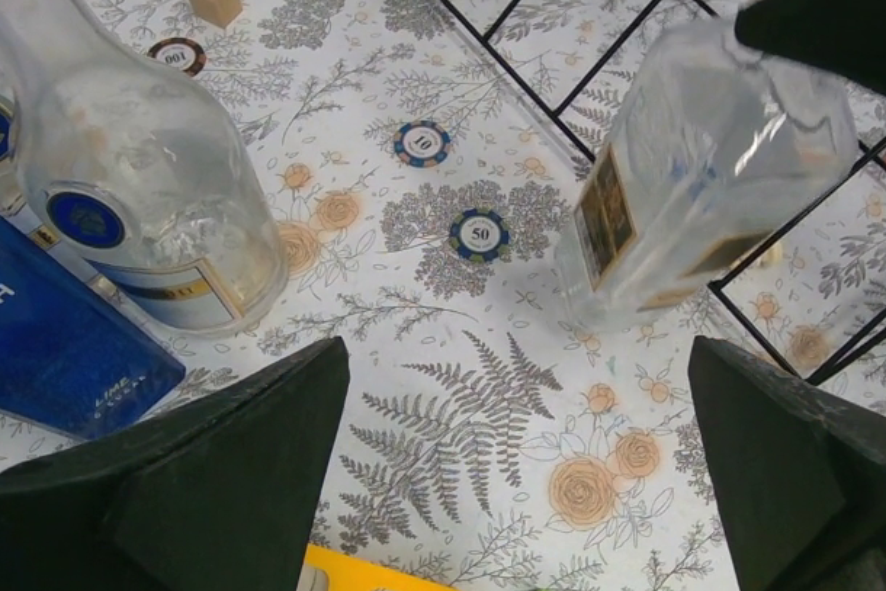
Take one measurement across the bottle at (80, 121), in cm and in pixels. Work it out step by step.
True span ≈ 6.8 cm
Edge pixels: (21, 185), (143, 56)
Span in the image = sqrt((143 - 21)^2 + (185 - 56)^2) = 178 px
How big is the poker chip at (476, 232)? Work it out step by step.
True span ≈ 3.9 cm
Edge pixels: (460, 216), (500, 256)
Span in the image = sqrt((500 - 460)^2 + (256 - 216)^2) = 57 px
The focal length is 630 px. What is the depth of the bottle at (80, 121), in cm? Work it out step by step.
Depth = focal length * true span / span in the image = 630 * 6.8 / 178 = 24.1 cm
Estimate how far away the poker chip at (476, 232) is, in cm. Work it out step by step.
Depth = focal length * true span / span in the image = 630 * 3.9 / 57 = 43.1 cm
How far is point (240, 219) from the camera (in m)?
0.299
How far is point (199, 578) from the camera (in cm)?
8.2
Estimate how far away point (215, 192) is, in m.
0.277
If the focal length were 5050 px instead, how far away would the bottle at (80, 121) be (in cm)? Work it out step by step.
Depth = focal length * true span / span in the image = 5050 * 6.8 / 178 = 192.9 cm
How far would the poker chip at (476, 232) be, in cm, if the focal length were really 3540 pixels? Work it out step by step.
Depth = focal length * true span / span in the image = 3540 * 3.9 / 57 = 242.2 cm
